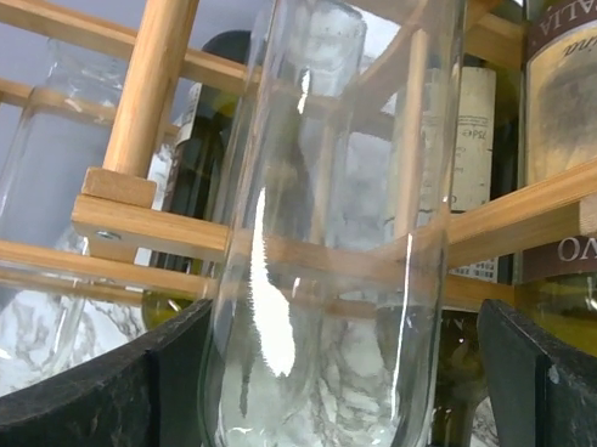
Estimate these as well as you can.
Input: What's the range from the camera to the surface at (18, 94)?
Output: Close to 37.5 centimeters.
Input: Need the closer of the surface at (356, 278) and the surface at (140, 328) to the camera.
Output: Going with the surface at (356, 278).
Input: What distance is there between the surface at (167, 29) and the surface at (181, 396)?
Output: approx 12.8 centimeters
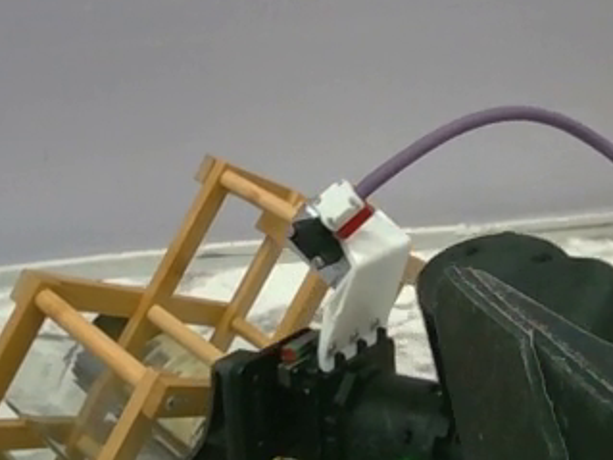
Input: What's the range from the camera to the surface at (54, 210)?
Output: Close to 80.8 centimeters.
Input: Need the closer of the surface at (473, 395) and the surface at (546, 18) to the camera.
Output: Going with the surface at (473, 395).
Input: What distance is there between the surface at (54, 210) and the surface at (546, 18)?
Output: approx 49.7 centimeters
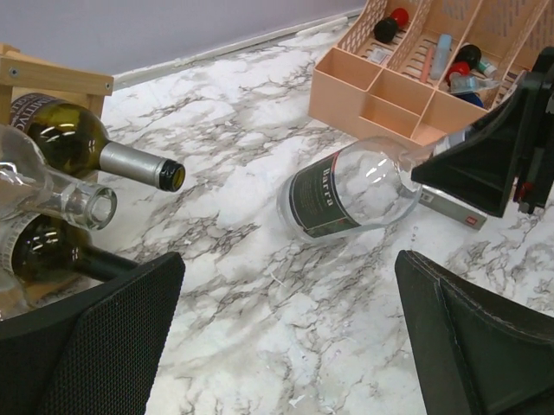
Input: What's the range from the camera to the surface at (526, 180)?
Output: Close to 24.4 centimeters.
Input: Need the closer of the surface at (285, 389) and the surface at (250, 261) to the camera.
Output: Going with the surface at (285, 389).
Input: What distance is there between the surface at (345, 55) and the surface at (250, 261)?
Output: approx 33.1 centimeters
